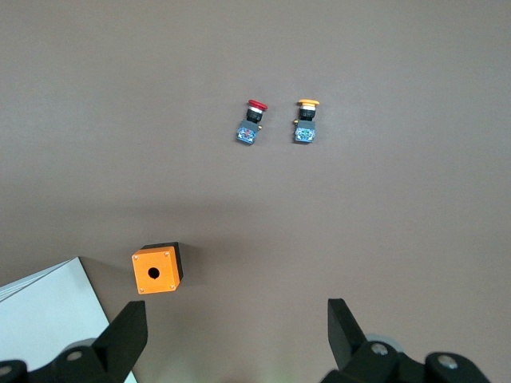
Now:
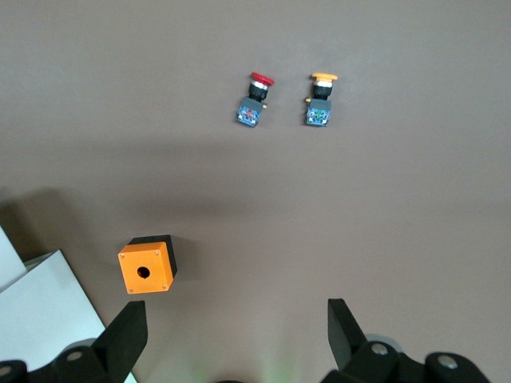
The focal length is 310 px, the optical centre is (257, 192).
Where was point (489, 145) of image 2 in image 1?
[453, 157]
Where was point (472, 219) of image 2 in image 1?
[446, 223]
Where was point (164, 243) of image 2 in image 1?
[172, 247]
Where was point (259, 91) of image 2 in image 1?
[255, 114]
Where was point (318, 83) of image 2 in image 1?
[303, 107]
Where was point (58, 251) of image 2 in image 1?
[76, 258]
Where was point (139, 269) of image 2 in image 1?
[150, 270]
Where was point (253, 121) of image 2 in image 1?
[250, 139]
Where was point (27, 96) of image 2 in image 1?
[63, 122]
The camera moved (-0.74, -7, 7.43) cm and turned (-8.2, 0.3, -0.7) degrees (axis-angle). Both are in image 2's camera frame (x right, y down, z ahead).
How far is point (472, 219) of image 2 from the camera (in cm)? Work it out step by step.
Match in image 1: (446, 223)
Lens distortion: small
Without the rotation = (446, 223) rotated by (8.2, -0.3, 0.7) degrees = (443, 181)
Parallax in y = 181 - 219 = -38 px
Pixels from centre = 181 - 192 = -11 px
Depth = (focal length × move down - pixels from centre × move ahead) / parallax = (310 × (-7) - (-11) × 7.43) / (-38) = (-2170 - (-81.73)) / (-38) = -2088.27 / (-38) = 55.0 cm
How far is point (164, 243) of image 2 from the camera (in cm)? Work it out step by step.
Match in image 1: (172, 247)
Lens distortion: small
Without the rotation = (172, 247) rotated by (8.2, -0.3, 0.7) degrees = (171, 201)
Parallax in y = 201 - 243 = -42 px
Pixels from centre = 201 - 192 = 9 px
Depth = (focal length × move down - pixels from centre × move ahead) / parallax = (310 × (-7) - 9 × 7.43) / (-42) = (-2170 - 66.87) / (-42) = -2236.87 / (-42) = 53.3 cm
